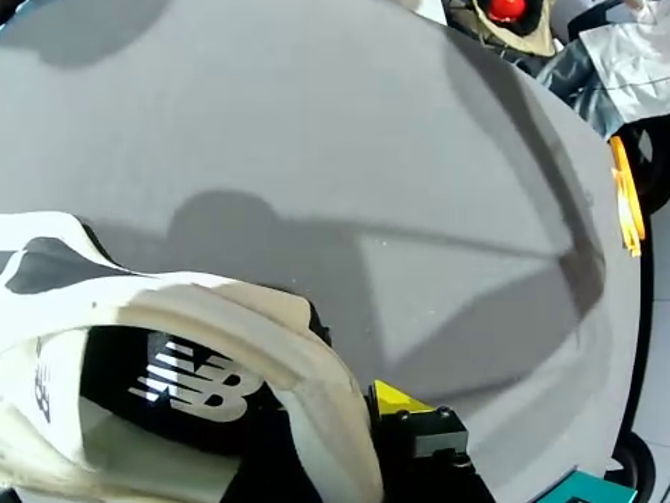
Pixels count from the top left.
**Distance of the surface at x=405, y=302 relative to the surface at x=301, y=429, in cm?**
14.7 centimetres

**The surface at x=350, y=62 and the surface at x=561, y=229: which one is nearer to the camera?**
the surface at x=350, y=62

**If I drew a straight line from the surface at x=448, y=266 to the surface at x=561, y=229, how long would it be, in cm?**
19.2 centimetres

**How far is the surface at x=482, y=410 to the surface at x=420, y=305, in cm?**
12.5 centimetres

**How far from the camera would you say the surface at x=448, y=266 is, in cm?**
21.7 centimetres

